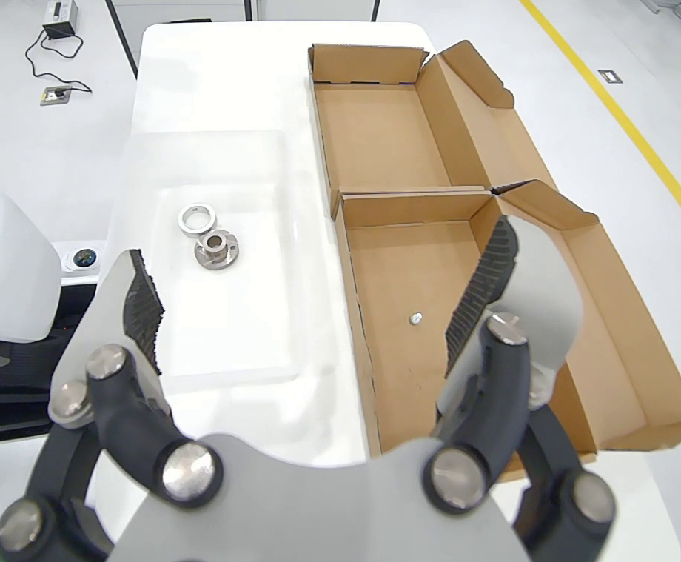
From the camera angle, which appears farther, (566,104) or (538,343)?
(566,104)

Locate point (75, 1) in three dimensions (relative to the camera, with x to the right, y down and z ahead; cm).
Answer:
(-154.0, -159.1, 174.0)

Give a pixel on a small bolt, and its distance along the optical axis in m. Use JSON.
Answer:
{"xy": [415, 318], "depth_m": 0.452}

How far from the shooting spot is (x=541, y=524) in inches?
2.74

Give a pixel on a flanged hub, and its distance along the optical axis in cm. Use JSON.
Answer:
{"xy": [217, 249], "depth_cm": 43.7}

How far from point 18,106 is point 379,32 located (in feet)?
5.510

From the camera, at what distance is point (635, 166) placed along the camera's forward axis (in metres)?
1.670

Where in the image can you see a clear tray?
(256, 314)

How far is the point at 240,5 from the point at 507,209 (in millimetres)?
921

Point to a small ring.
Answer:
(197, 219)

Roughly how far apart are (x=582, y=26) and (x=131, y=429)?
324.6cm

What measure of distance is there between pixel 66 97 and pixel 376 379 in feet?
6.179

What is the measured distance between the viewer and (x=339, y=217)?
459 millimetres

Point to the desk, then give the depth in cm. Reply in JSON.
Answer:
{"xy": [219, 76], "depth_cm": 59.8}

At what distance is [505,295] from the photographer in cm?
8.2

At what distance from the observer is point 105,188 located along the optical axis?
128.6 centimetres

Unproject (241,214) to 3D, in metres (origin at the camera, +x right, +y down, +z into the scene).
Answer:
(-0.143, -0.092, 0.490)

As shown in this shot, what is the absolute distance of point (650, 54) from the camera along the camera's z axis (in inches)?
84.17

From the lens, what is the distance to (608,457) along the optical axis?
0.449m

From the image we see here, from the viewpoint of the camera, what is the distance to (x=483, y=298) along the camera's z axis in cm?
9.1

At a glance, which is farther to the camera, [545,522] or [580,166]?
[580,166]

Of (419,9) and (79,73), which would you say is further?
(419,9)
